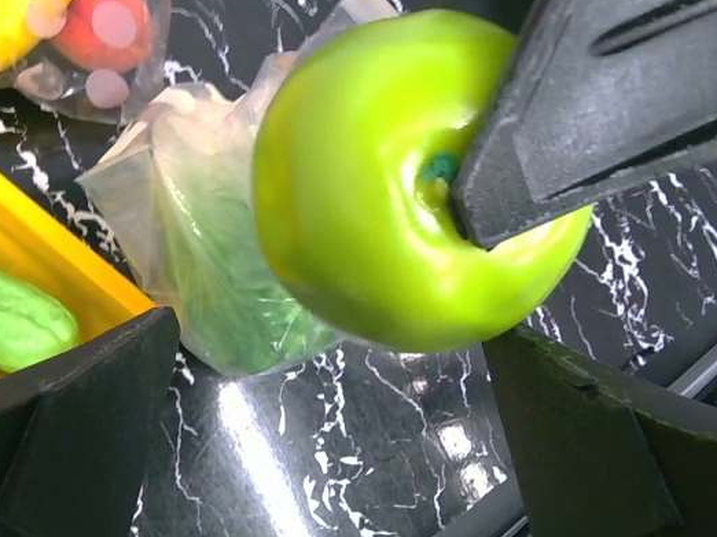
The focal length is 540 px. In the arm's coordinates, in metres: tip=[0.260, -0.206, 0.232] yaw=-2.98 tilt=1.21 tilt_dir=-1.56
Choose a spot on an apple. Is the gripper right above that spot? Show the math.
Apple: pixel (375, 184)
Where the gripper would land: (330, 328)
Gap right in the image ≈ -0.015 m (as if seen from straight overhead; perspective puts the point's pixel right of the landing spot)
Gap up in the image ≈ 0.014 m
Image right, in the arm's axes = (cos(yaw), sin(yaw)) = (cos(-2.98), sin(-2.98)) = (-0.987, -0.161)
Image up, in the arm's axes = (-sin(yaw), cos(yaw)) = (0.161, -0.987)
Move = gap right * image right + gap up * image up = -0.015 * (-0.987, -0.161) + 0.014 * (0.161, -0.987) = (0.017, -0.011) m
Target = tip + move = (0.260, -0.206) + (0.017, -0.011) = (0.277, -0.217) m
Length of the move = sqrt(0.017^2 + (-0.011)^2) = 0.02025 m
Lined up (within 0.02 m)? 0.02025 >= 0.02, so no
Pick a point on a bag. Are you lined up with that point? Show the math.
Bag: pixel (199, 241)
Where the gripper would land: (330, 328)
Gap right in the image ≈ -0.027 m
Gap up in the image ≈ 0.058 m
Image right, in the arm's axes = (cos(yaw), sin(yaw)) = (cos(-2.98), sin(-2.98)) = (-0.987, -0.161)
Image up, in the arm's axes = (-sin(yaw), cos(yaw)) = (0.161, -0.987)
Move = gap right * image right + gap up * image up = -0.027 * (-0.987, -0.161) + 0.058 * (0.161, -0.987) = (0.036, -0.053) m
Target = tip + move = (0.260, -0.206) + (0.036, -0.053) = (0.296, -0.259) m
Length of the move = sqrt(0.036^2 + (-0.053)^2) = 0.064 m
Lined up (within 0.02 m)? 0.064 >= 0.02, so no
